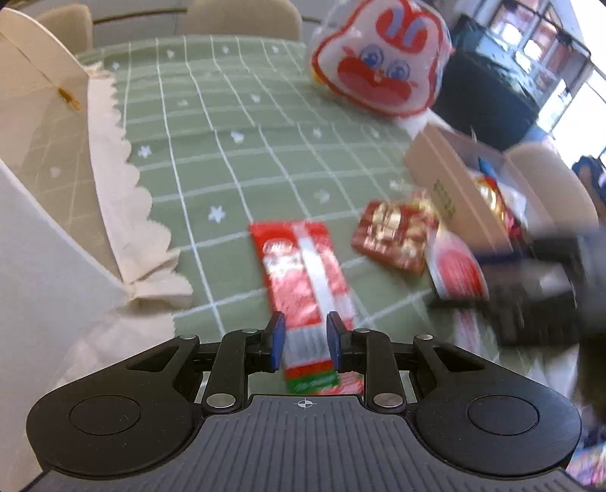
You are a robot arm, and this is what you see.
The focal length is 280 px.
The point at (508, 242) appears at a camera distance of 8 inches.
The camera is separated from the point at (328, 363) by 7 inches.
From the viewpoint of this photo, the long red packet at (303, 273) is 8 inches away.
